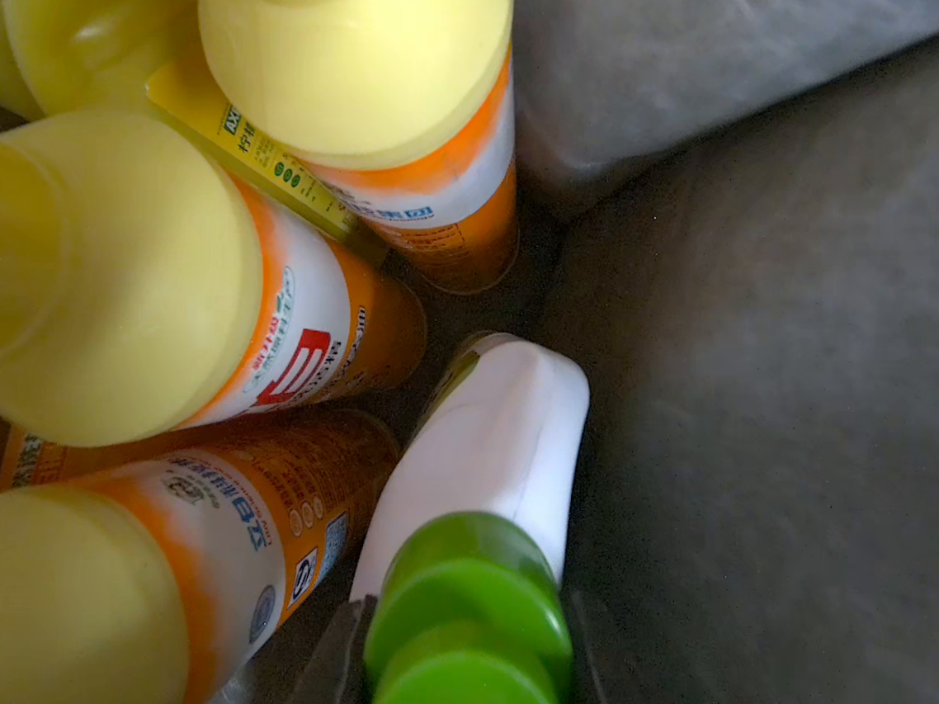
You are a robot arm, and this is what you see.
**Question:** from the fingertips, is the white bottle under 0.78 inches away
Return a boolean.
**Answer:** False

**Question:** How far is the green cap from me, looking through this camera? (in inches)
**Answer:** 3 inches.

